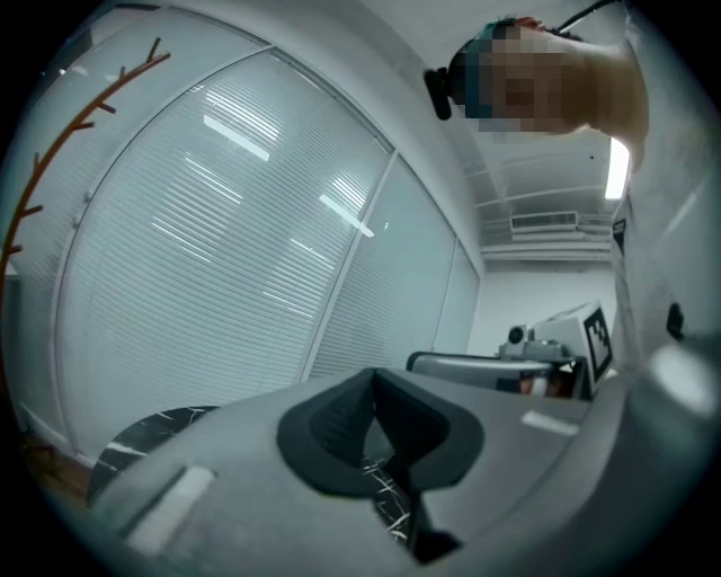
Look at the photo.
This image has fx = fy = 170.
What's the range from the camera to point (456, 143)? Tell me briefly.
Roughly 5.7 ft.
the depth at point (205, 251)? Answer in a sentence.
The depth is 1.6 ft.
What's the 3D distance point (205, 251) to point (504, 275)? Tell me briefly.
Around 11.7 ft, point to point.
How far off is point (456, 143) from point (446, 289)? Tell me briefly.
6.7 ft or so.
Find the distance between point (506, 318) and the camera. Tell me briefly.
Somewhere near 7.0 ft.
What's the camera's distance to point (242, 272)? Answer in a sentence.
The camera is 1.9 ft from point (242, 272).
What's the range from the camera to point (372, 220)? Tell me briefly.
Close to 3.2 ft.
